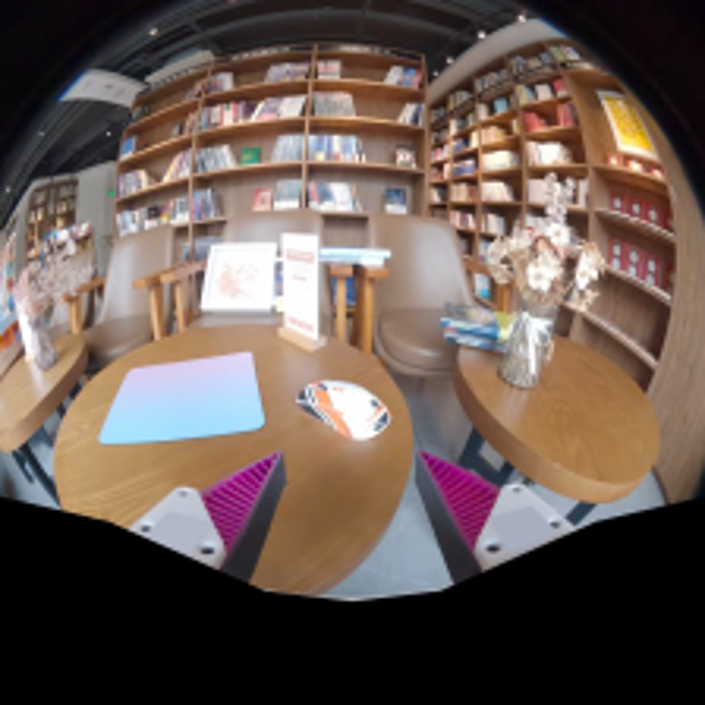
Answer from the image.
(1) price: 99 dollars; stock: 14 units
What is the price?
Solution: The price is 99 dollars.
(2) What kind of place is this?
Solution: A bookshop or library seating area
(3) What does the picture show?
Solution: A gripper reaches towards a wooden table holding a pink-and-blue mat, a patterned white, orange and black item and a small sign, with chairs and full bookshelves behind.
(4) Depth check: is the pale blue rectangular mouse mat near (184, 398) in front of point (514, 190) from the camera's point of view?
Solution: Yes
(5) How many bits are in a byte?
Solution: Eight bits
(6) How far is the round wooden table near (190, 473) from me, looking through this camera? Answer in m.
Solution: Approximately 0.242 m
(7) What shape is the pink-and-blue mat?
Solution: Rectangular with rounded corners
